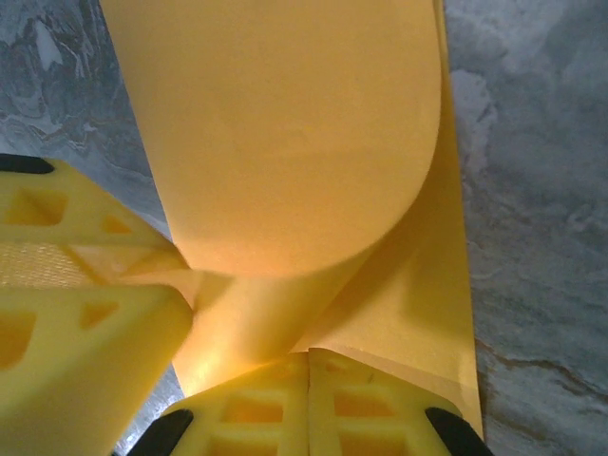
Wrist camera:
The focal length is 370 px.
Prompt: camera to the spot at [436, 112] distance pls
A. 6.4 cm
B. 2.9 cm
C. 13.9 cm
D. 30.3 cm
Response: A. 6.4 cm

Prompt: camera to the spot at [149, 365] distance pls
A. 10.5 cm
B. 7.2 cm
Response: B. 7.2 cm

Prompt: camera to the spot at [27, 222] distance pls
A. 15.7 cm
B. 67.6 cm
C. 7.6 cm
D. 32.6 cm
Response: C. 7.6 cm

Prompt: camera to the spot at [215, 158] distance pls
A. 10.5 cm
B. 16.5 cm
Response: A. 10.5 cm

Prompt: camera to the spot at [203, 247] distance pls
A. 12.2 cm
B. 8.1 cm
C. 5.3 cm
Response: A. 12.2 cm

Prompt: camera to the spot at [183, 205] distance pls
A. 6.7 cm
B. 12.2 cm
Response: B. 12.2 cm

